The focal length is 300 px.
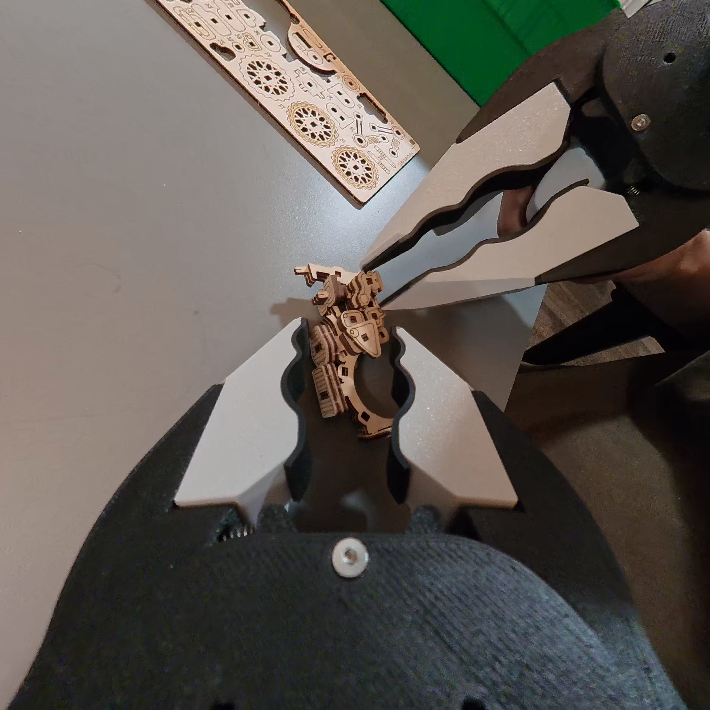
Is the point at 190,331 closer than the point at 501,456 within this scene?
No

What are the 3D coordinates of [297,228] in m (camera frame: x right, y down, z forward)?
(-0.033, -0.071, 0.168)

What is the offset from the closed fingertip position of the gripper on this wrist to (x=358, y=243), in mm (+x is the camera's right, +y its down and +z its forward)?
(2, -55, 32)

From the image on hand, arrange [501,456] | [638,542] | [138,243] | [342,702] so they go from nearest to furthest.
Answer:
1. [342,702]
2. [501,456]
3. [138,243]
4. [638,542]

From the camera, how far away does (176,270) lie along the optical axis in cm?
13.4

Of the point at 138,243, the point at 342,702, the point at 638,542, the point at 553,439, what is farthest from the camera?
the point at 553,439

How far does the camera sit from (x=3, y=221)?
0.366 feet

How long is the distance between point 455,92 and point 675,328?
0.297 meters

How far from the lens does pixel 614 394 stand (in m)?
0.236

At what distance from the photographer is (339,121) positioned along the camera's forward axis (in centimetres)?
20.2

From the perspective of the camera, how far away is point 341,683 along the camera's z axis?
38mm

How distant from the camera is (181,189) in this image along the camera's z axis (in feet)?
0.474

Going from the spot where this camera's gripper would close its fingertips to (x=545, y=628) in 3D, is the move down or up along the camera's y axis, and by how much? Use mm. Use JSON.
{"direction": "down", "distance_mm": 54}

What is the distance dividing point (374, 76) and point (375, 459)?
11.28 inches

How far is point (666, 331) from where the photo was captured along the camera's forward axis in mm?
276

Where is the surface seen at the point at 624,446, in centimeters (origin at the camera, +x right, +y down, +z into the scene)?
(18.0, 6.1, 19.9)

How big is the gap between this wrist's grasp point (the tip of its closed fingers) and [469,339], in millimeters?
95

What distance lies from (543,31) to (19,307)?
386 millimetres

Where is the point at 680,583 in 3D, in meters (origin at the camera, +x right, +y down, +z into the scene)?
(0.158, 0.111, 0.145)

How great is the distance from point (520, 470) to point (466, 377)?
13.2 cm

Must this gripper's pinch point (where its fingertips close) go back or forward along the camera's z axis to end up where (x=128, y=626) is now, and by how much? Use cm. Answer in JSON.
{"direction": "back", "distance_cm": 11.0}

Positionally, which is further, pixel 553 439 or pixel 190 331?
pixel 553 439

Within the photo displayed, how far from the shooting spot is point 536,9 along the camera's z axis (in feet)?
0.756

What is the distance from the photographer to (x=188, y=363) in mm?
126

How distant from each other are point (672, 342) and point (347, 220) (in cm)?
32.9

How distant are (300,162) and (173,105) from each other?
6.8 centimetres
